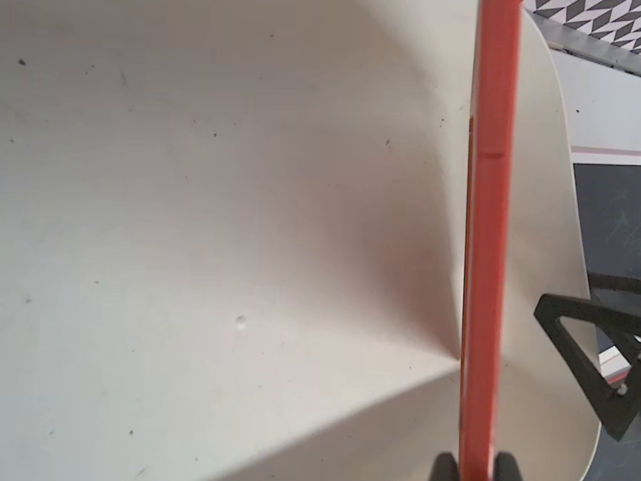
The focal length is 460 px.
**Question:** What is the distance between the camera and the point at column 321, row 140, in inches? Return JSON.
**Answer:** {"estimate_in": 9.7}

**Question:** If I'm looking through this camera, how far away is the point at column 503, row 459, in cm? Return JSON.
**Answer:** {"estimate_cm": 7.6}

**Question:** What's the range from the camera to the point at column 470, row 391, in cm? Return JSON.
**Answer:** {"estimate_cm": 7.3}

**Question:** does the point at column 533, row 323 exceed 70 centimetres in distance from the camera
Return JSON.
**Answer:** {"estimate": false}

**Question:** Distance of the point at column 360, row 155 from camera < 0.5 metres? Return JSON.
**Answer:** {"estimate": true}

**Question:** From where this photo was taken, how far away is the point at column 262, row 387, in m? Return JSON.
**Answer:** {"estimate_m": 0.226}

